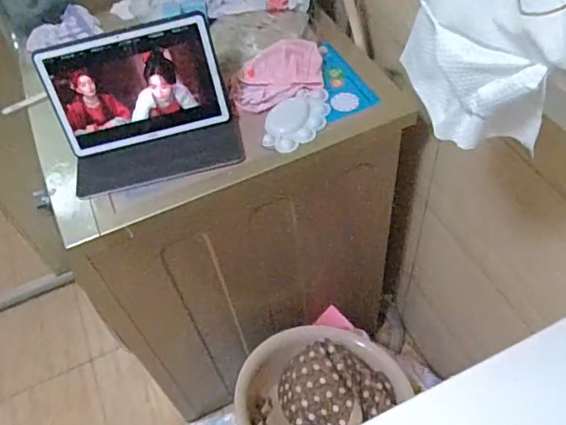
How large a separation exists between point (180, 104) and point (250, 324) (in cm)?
54.1

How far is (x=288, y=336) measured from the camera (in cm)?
109.8

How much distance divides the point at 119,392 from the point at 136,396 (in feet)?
0.195

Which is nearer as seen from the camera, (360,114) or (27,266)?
(360,114)

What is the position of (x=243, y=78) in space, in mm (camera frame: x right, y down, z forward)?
(-68, -232, 904)

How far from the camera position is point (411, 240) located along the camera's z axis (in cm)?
123.5

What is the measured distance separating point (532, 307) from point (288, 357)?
48.5cm

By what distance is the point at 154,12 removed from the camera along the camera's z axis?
1126mm

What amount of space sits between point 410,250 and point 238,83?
0.619 metres

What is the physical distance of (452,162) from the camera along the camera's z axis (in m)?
0.925

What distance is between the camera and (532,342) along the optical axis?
619 mm

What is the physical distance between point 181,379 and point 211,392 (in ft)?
0.572

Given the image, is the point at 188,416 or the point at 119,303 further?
the point at 188,416

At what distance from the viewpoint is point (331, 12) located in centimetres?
104.9

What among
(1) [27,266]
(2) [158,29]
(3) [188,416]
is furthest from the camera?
(1) [27,266]

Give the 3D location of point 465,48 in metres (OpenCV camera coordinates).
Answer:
(0.135, -0.121, 0.388)

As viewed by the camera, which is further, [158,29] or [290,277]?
[290,277]

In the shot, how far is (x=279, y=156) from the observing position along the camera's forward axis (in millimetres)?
830

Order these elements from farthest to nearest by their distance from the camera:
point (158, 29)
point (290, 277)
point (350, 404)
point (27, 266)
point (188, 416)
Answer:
point (27, 266)
point (188, 416)
point (290, 277)
point (350, 404)
point (158, 29)

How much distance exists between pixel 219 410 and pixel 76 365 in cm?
47.6

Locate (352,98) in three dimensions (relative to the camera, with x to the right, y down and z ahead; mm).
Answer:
(119, -196, 896)

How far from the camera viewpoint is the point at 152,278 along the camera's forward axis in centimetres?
89.7

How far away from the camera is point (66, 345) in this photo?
1589 millimetres
